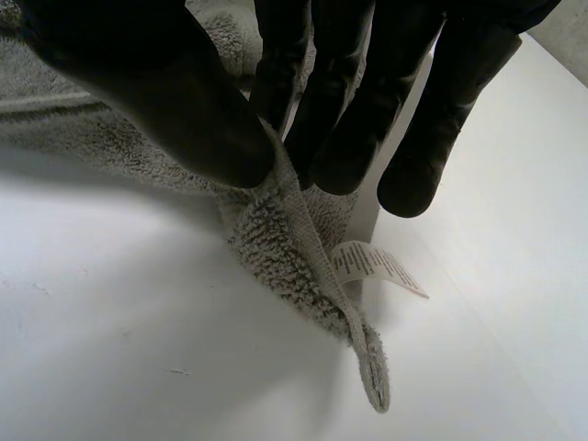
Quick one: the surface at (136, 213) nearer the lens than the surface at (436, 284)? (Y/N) Y
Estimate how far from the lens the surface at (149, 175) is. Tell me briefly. Approximately 17 centimetres.
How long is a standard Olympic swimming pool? A standard Olympic swimming pool is 50 metres long.
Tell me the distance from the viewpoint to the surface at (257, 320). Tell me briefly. About 17 centimetres from the camera.
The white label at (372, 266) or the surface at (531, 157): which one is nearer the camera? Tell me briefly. Going with the white label at (372, 266).
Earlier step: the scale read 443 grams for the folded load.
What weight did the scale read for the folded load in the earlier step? The scale read 443 grams.
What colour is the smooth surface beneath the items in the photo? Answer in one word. White
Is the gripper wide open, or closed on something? Closed on the fabric
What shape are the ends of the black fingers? The ends of the black fingers are rounded.
